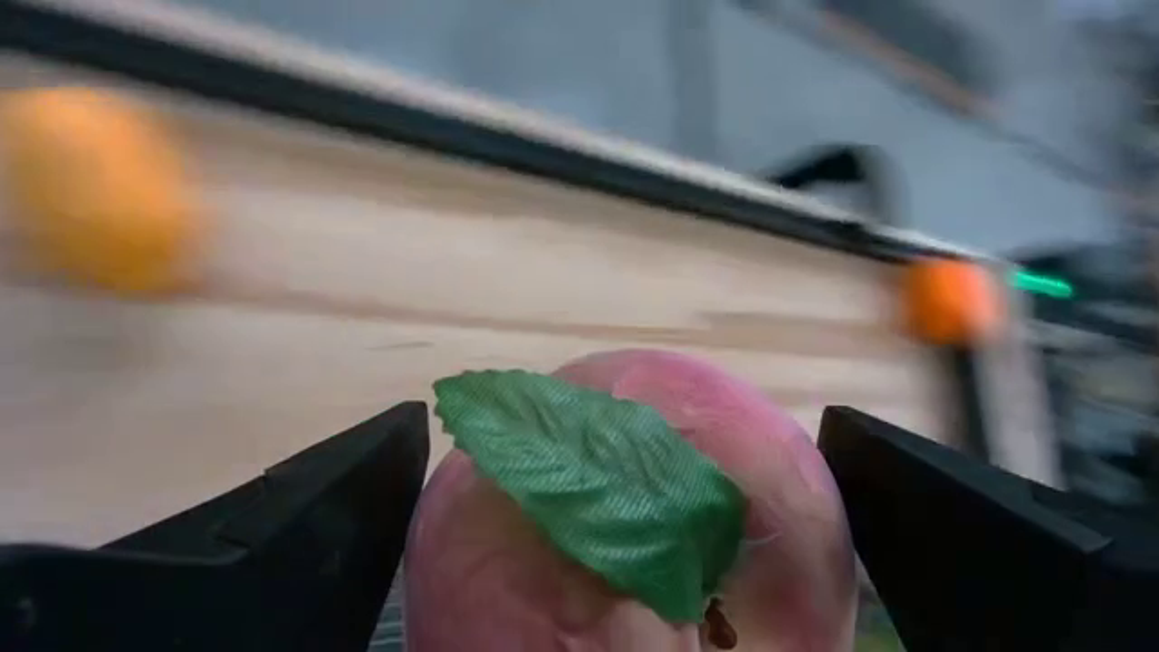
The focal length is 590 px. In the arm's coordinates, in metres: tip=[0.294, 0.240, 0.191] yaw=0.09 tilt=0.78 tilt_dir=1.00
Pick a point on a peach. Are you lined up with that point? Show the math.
Peach: at (632, 498)
Spot straight below the gripper: (637, 433)
Gap right in the picture: about -0.021 m
Gap up in the picture: about -0.010 m
Picture right, in the arm's axes = (cos(yaw), sin(yaw)) = (cos(0.09), sin(0.09)) = (0.996, 0.090)
Picture up, in the arm's axes = (-sin(yaw), cos(yaw)) = (-0.090, 0.996)
Move = gap right * picture right + gap up * picture up = -0.021 * (0.996, 0.090) + (-0.010) * (-0.090, 0.996) = (-0.020, -0.012) m
Target = tip + move = (0.294, 0.240) + (-0.020, -0.012) = (0.274, 0.228) m
Distance to move = sqrt((-0.020)^2 + (-0.012)^2) = 0.023 m
Lined up (within 0.02 m)? 0.023 >= 0.02, so no
